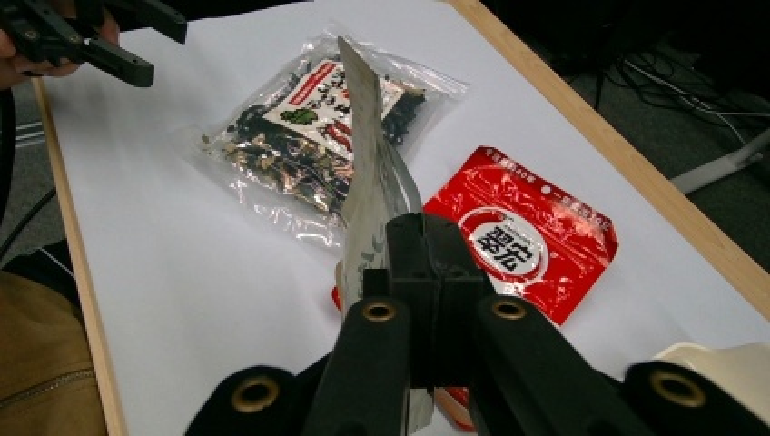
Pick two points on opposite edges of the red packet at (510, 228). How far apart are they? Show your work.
True size: about 15.3 cm
Edges: (445, 187), (594, 281)
Size in pixels = sqrt((594 - 445)^2 + (281 - 187)^2) = 176 px
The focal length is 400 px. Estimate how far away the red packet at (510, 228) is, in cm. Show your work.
Distance from the camera = focal length * true size / size in pixels = 400 * 15.3 / 176 = 34.8 cm
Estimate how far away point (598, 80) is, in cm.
163.6
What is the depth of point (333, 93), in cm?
40.9
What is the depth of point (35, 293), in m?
0.35
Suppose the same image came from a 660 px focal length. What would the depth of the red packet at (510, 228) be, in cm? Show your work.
Distance from the camera = focal length * true size / size in pixels = 660 * 15.3 / 176 = 57.4 cm
